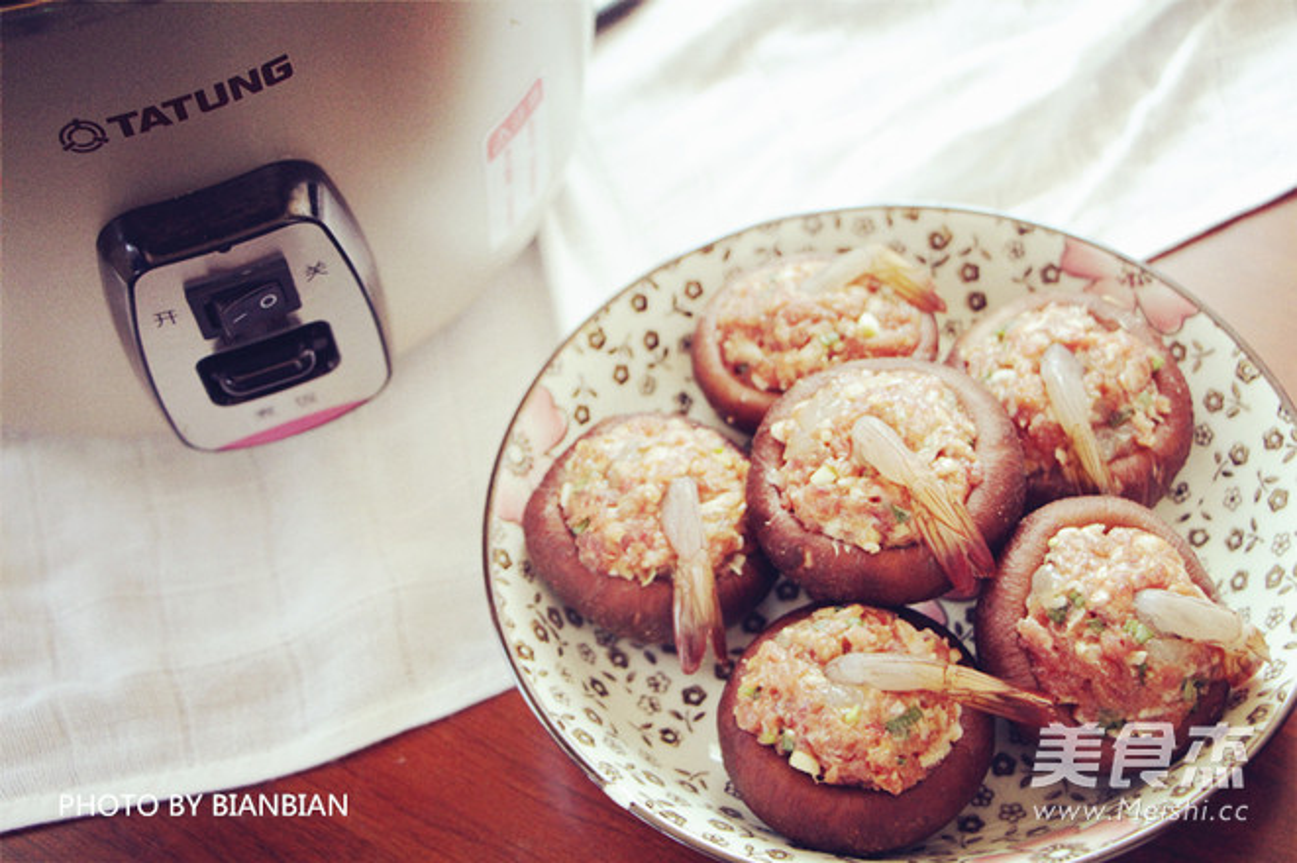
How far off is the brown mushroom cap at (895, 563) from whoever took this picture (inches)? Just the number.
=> 14.7
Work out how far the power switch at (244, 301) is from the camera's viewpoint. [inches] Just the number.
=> 14.9
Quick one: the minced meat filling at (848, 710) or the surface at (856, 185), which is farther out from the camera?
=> surface at (856, 185)
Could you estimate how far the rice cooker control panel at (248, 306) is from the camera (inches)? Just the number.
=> 14.9
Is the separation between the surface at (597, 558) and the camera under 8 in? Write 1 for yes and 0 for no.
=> 0
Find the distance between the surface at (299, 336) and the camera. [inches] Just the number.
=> 15.9
